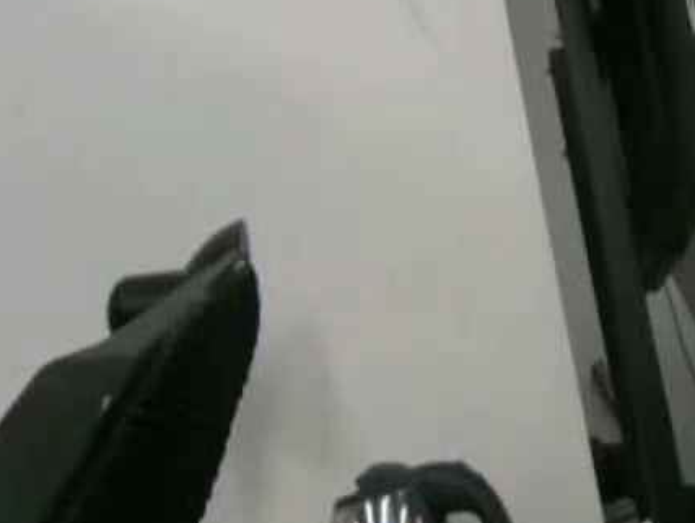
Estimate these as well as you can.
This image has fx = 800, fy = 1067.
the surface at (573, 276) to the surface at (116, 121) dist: 198.0 cm
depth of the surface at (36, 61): 120.4 cm
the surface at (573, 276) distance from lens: 277.8 cm
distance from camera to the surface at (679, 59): 90.9 cm
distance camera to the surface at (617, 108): 121.7 cm
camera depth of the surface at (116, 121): 116.0 cm
